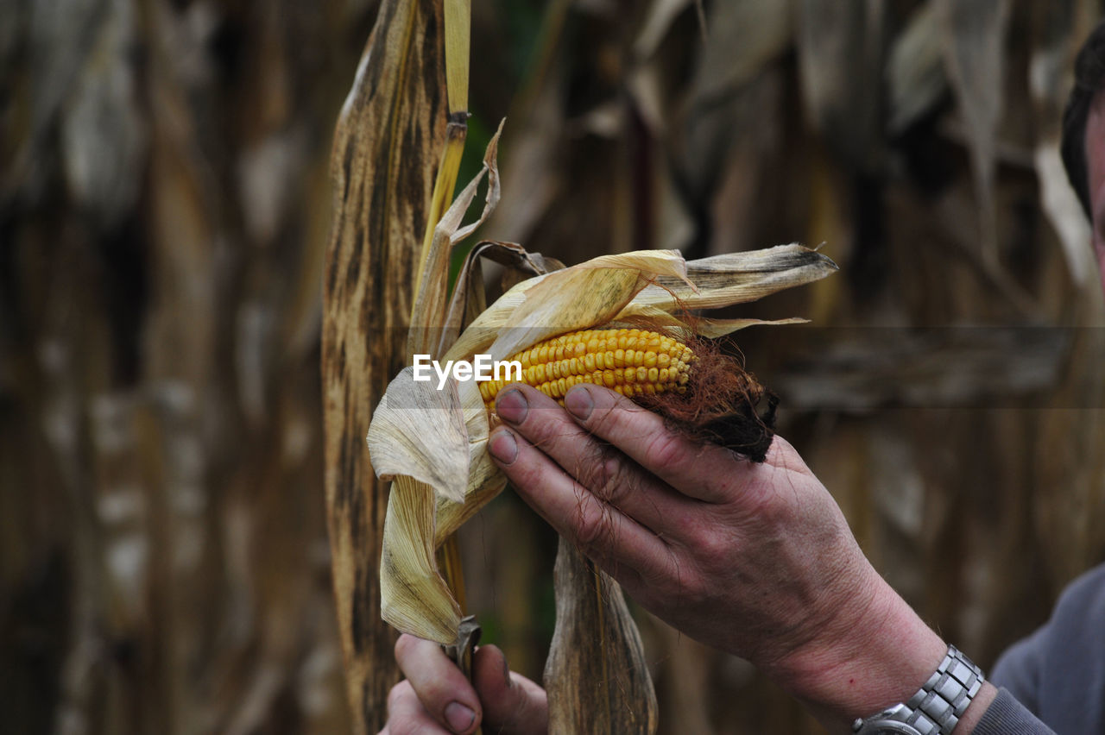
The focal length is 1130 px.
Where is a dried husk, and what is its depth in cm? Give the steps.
Position in the image: (545, 321)
Opposite edges: (382, 566), (797, 245)
Size in the image = √((797 - 382)² + (566 - 245)²) = 525 px
Physical size ≈ 19.9 cm
Distance = focal length × physical size / size in the image = 1130 × 19.9 / 525 = 42.8 cm
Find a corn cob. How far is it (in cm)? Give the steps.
Position in the image: (603, 364)
Opposite edges: (478, 384), (695, 358)
Size in the image = √((695 - 478)² + (384 - 358)²) = 219 px
Physical size ≈ 7.8 cm
Distance = focal length × physical size / size in the image = 1130 × 7.8 / 219 = 40.2 cm
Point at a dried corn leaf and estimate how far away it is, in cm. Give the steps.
Position in the image: (440, 258)
Opposite edges: (411, 354), (500, 123)
Size in the image = √((500 - 411)² + (354 - 123)²) = 248 px
Physical size ≈ 9.8 cm
Distance = focal length × physical size / size in the image = 1130 × 9.8 / 248 = 44.7 cm
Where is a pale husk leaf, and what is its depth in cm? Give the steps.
Position in the image: (735, 279)
Opposite edges: (618, 315), (830, 260)
Size in the image = √((830 - 618)² + (315 - 260)²) = 219 px
Physical size ≈ 8.5 cm
Distance = focal length × physical size / size in the image = 1130 × 8.5 / 219 = 43.9 cm
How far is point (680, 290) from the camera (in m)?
0.439
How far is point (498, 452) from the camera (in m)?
0.416
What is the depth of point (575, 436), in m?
0.408
